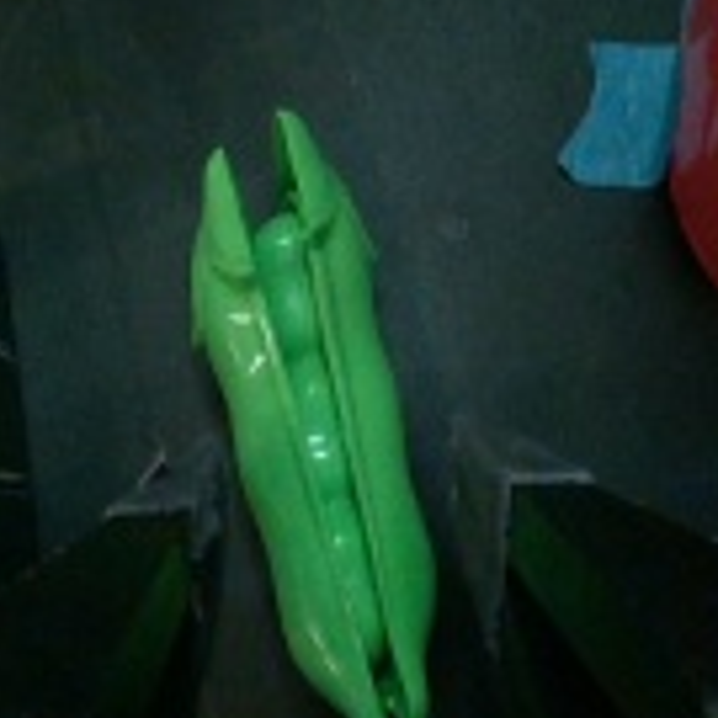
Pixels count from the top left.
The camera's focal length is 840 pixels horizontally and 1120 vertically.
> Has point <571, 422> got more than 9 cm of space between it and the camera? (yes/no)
Yes.
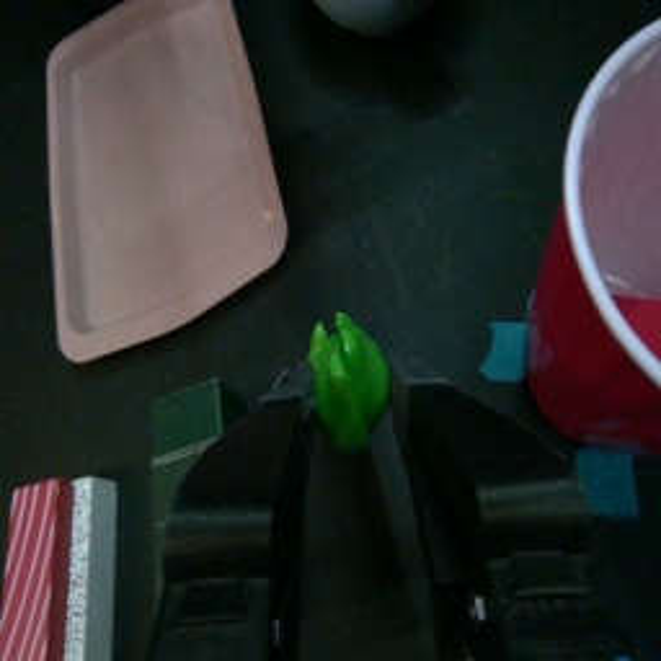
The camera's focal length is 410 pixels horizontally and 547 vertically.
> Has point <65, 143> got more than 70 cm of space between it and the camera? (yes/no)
No.
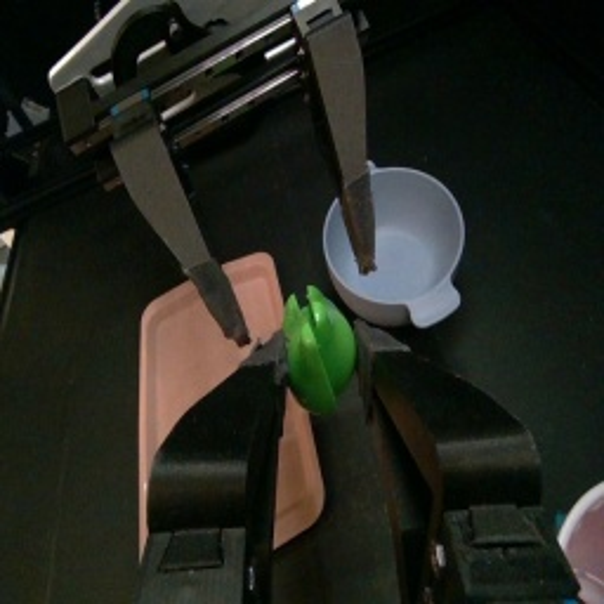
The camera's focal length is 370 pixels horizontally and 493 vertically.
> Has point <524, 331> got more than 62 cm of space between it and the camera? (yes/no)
No.
